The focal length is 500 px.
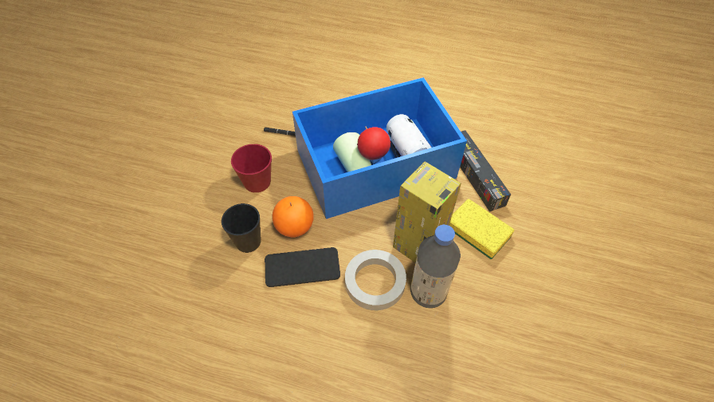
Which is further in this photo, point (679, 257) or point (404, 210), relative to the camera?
point (679, 257)

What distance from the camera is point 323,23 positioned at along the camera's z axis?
1.400m

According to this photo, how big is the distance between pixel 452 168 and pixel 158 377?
2.220ft

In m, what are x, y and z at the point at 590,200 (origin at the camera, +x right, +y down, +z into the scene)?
(0.491, -0.001, 1.046)

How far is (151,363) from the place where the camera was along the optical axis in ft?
2.771

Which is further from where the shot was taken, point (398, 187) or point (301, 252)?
point (398, 187)

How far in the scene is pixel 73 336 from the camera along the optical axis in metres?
0.871

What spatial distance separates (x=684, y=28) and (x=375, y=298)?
1212 millimetres

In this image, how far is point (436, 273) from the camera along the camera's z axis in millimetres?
796

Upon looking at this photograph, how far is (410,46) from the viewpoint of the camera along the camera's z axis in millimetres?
1341

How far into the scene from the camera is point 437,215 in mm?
811

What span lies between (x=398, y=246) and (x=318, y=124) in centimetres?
32.1

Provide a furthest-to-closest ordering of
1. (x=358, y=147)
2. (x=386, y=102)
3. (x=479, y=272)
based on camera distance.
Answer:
1. (x=386, y=102)
2. (x=358, y=147)
3. (x=479, y=272)

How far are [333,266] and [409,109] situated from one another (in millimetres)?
423

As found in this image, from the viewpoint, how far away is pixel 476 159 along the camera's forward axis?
1.055 m

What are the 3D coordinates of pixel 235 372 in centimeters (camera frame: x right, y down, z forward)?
(-20.5, 28.8, 83.7)

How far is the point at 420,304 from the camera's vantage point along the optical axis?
90.3 centimetres
